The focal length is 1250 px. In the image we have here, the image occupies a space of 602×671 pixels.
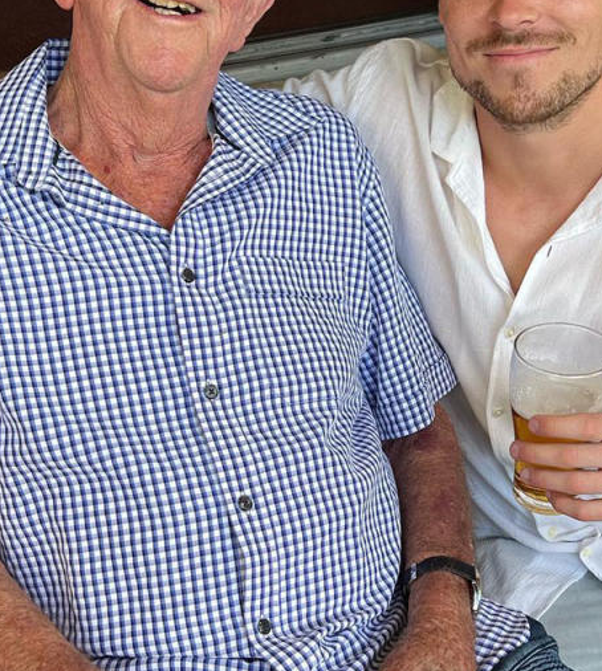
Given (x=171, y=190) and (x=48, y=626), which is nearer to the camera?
(x=48, y=626)

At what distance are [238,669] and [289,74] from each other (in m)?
2.29

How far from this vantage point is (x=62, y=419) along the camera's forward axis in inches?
53.9

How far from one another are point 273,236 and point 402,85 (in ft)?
1.30

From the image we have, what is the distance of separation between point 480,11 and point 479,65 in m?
0.07

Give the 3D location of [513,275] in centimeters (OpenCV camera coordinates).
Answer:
(29, -8, 167)

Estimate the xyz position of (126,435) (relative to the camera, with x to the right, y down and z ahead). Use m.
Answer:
(-0.19, 0.11, 1.38)

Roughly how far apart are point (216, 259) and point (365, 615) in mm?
451

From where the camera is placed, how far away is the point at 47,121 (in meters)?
1.45

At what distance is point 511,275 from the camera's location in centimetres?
167

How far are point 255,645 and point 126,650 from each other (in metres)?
0.14

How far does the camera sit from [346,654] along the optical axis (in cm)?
142

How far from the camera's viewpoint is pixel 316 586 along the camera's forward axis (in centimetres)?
141

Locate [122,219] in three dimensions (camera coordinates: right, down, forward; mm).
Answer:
(-199, -129, 1420)

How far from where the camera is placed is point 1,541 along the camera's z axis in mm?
1397

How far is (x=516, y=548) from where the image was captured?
67.3 inches

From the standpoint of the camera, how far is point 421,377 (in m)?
1.63

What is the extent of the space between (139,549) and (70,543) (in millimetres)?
75

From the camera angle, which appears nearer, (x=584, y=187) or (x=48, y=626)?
(x=48, y=626)

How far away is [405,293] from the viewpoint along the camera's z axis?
5.41 feet

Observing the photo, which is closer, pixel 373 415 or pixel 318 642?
pixel 318 642
